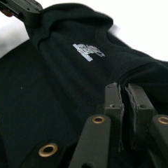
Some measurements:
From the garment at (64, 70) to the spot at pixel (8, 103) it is 11.5 cm.
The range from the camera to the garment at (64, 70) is 18.3 cm.
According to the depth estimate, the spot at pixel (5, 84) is 26.8 cm from the camera.
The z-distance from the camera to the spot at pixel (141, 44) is 20.2 cm.
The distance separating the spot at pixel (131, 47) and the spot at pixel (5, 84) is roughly 20.8 cm.
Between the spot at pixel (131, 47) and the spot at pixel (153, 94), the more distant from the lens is the spot at pixel (131, 47).
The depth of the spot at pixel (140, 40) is 20.6 cm.
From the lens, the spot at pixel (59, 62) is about 18.6 cm away.
